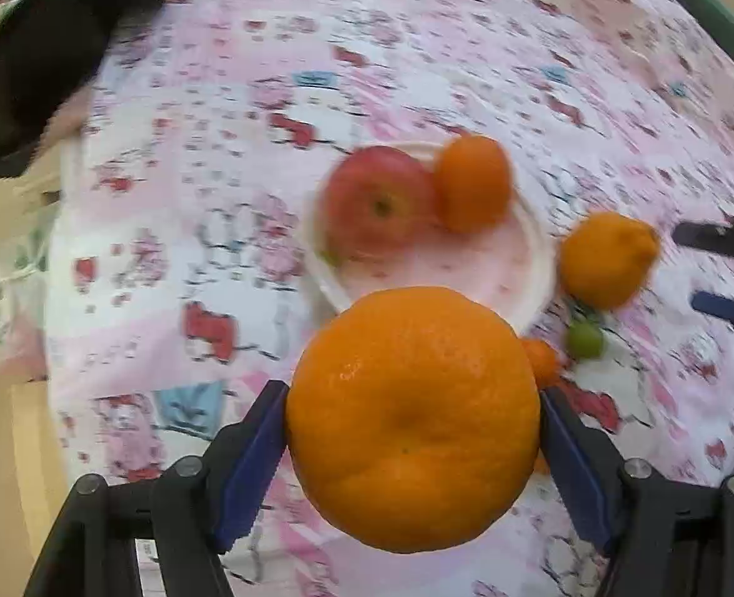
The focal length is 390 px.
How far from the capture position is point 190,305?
0.827ft

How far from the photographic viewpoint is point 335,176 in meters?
0.259

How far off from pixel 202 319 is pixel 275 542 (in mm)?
156

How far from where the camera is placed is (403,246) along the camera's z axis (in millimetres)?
267

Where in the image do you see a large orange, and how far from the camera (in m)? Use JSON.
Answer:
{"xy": [414, 420], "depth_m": 0.088}

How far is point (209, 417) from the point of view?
0.233 m

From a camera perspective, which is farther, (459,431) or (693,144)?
(693,144)

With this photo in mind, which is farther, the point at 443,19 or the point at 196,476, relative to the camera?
the point at 443,19

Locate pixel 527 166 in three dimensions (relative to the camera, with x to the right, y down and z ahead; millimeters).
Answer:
(165, -139, 362)

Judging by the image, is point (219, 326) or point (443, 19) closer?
point (219, 326)

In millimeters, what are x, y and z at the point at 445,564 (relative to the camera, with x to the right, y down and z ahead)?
(46, 178, 208)

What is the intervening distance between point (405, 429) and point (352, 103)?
1.187 ft

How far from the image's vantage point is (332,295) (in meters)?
0.259

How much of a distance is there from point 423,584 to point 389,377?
0.204 metres

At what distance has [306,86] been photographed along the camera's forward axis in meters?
0.370

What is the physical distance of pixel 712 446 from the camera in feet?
0.786

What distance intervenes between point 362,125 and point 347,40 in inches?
6.71

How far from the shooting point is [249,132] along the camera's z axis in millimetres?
331

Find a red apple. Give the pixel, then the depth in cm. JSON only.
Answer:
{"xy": [376, 204], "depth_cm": 24.4}
